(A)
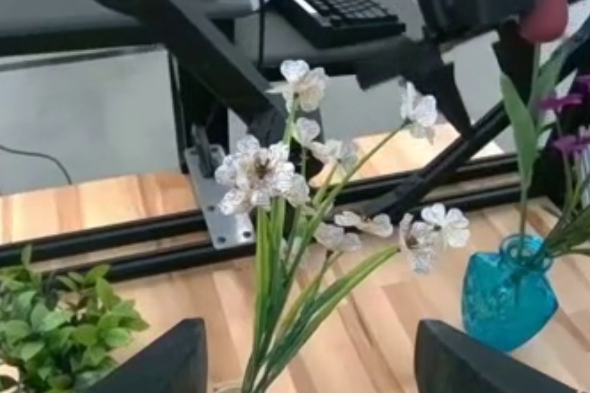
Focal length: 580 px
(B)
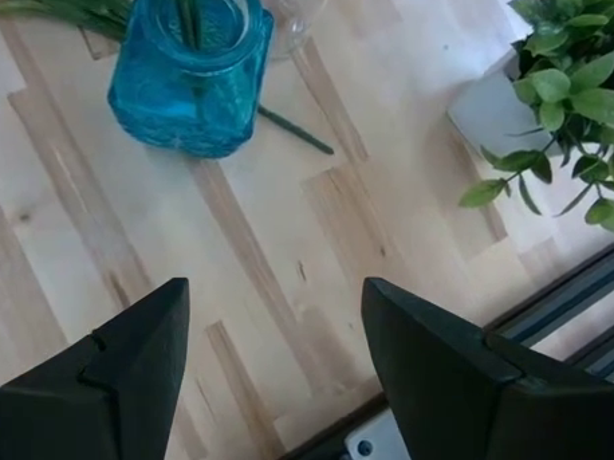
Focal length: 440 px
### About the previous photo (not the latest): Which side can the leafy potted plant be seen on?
left

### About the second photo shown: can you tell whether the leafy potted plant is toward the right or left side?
right

